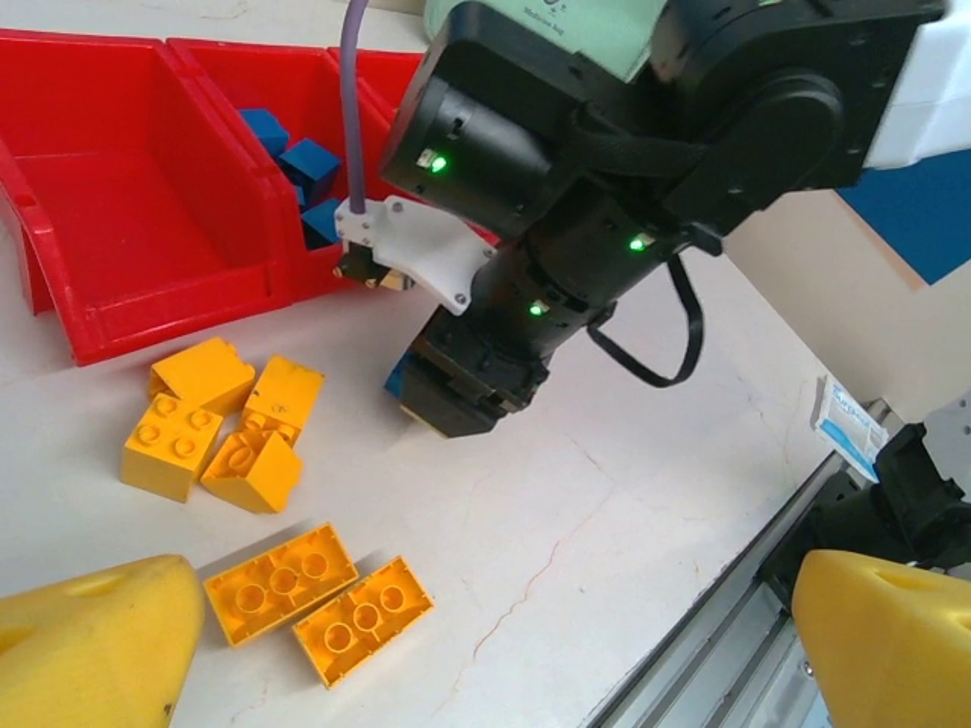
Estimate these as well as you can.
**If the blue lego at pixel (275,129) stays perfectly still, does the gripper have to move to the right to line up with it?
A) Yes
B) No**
B

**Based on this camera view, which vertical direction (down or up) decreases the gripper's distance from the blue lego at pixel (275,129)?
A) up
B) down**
A

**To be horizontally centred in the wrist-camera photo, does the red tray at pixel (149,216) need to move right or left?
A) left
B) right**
B

